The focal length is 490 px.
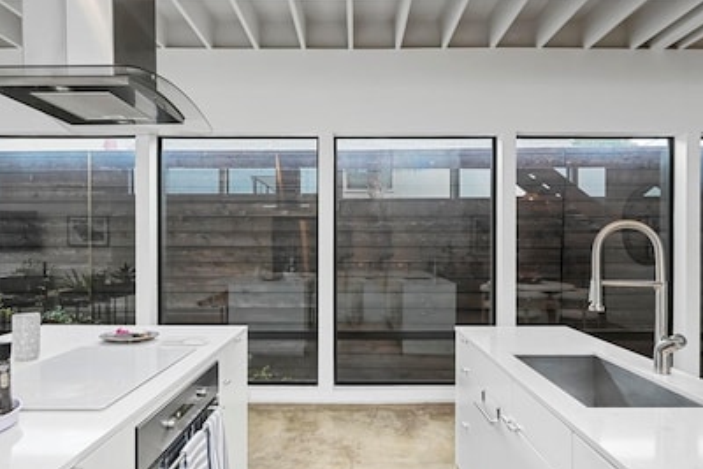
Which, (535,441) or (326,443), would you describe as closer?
(535,441)

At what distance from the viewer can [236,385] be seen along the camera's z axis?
2.55 metres

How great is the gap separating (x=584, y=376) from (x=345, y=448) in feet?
5.53

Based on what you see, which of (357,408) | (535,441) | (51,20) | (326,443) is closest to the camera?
(535,441)

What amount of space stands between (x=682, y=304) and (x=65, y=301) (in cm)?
525

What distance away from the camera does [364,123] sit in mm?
4035

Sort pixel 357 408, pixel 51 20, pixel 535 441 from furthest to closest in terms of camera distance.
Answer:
pixel 357 408, pixel 51 20, pixel 535 441

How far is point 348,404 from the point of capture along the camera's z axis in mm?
4047

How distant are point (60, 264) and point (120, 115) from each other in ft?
9.08

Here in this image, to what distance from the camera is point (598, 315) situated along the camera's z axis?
419cm

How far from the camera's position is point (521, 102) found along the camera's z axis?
159 inches

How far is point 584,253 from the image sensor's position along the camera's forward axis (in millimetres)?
4173

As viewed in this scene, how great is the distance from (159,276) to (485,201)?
9.49ft

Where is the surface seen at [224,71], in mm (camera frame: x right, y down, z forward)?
(-1049, -1338, 4037)

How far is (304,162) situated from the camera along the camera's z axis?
4.21 meters

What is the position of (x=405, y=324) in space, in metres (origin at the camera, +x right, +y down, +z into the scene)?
(0.47, 0.79, 4.22)

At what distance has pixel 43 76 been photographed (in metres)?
1.62

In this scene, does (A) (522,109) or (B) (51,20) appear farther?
(A) (522,109)

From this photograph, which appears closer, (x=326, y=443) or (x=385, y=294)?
(x=326, y=443)

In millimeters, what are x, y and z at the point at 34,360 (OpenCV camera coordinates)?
(-1290, 516, 1962)

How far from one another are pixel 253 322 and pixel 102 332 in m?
1.73

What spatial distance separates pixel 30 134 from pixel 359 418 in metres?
3.61

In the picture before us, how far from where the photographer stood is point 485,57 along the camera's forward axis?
4031 mm
